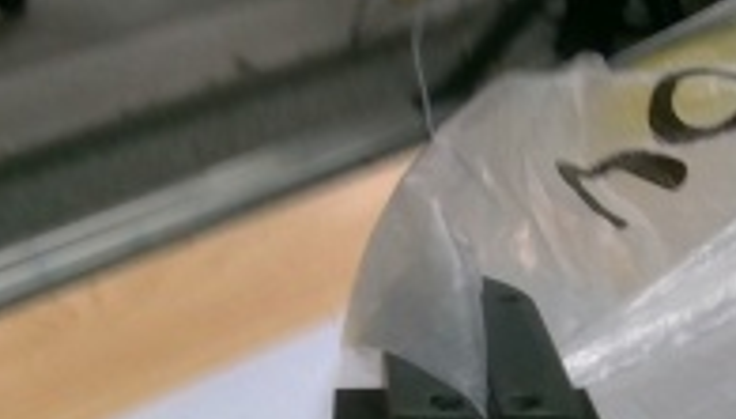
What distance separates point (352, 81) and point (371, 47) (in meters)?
0.112

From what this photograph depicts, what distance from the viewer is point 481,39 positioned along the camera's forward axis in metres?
1.496

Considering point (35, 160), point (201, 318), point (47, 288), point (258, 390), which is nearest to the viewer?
point (258, 390)

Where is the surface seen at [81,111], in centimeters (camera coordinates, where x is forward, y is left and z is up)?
(143.3, 49.3, 16.6)

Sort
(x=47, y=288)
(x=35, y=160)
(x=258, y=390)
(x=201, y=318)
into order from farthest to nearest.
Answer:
1. (x=35, y=160)
2. (x=47, y=288)
3. (x=201, y=318)
4. (x=258, y=390)

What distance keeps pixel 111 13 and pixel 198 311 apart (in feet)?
4.442

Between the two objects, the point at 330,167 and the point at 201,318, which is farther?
the point at 330,167

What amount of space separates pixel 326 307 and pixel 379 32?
1277mm

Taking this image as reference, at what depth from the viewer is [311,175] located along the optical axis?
4.430 ft

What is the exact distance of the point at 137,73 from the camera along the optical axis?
151.2 cm

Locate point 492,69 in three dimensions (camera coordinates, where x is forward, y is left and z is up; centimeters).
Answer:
(160.2, -23.8, 26.3)

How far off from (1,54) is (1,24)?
3.87 inches

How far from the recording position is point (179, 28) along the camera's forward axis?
1.617 meters

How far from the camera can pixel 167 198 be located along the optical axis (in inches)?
51.19

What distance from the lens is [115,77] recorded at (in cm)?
150.3

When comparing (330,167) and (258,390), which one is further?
(330,167)

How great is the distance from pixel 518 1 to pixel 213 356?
1.214 meters

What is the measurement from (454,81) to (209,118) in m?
0.436

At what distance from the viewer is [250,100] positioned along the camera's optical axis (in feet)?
4.853

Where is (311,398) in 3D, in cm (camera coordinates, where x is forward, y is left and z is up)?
(36.6, 2.6, -8.6)

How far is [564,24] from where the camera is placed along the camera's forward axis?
63.19 inches

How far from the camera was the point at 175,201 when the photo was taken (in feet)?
4.241

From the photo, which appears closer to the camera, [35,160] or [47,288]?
[47,288]
